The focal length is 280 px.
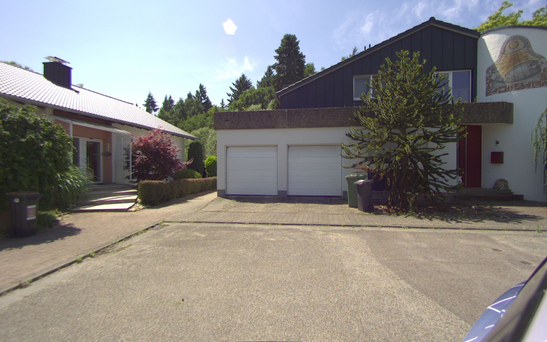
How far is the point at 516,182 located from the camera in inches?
420

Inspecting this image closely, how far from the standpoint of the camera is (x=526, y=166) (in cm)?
1048

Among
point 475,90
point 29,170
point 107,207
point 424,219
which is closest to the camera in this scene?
point 29,170

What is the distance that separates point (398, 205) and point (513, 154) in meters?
5.54

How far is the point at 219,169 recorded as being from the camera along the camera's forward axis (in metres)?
12.4

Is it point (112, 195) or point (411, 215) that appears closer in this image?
point (411, 215)

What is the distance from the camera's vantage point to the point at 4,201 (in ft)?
20.3

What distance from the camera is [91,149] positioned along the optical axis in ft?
43.6

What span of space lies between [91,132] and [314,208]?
10.8 meters

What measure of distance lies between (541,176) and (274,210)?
387 inches

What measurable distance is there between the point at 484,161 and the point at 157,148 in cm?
1395

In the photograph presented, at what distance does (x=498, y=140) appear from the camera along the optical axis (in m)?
11.2

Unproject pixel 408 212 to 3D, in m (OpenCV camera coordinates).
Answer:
(4.13, 1.28, 8.44)

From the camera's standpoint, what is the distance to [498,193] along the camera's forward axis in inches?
414

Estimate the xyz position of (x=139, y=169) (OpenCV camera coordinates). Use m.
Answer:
(-6.01, 0.08, 13.07)

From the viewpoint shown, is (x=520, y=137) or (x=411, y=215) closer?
(x=411, y=215)

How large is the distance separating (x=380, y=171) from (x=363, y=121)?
165 cm

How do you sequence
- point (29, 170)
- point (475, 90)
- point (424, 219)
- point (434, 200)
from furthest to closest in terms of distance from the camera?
point (475, 90) > point (434, 200) > point (424, 219) > point (29, 170)

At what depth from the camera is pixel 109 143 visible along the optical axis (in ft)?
45.3

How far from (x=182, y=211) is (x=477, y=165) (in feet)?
38.5

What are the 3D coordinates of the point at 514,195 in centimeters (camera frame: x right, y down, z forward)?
(887, 96, 1023)

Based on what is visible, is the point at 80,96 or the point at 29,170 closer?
the point at 29,170

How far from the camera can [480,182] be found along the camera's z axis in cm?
1165
